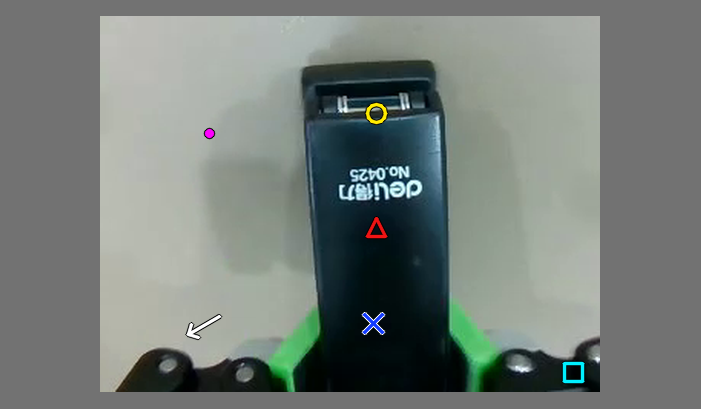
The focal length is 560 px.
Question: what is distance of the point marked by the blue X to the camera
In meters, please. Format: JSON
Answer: {"answer_m": 0.115}

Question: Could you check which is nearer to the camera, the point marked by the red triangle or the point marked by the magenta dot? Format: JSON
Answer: {"answer": "point marked by the red triangle"}

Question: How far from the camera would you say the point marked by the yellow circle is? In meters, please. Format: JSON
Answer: {"answer_m": 0.101}

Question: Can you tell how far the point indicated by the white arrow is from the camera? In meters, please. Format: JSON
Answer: {"answer_m": 0.192}

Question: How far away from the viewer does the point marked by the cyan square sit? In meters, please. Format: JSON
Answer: {"answer_m": 0.105}

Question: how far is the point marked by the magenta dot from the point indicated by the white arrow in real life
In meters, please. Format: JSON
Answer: {"answer_m": 0.083}

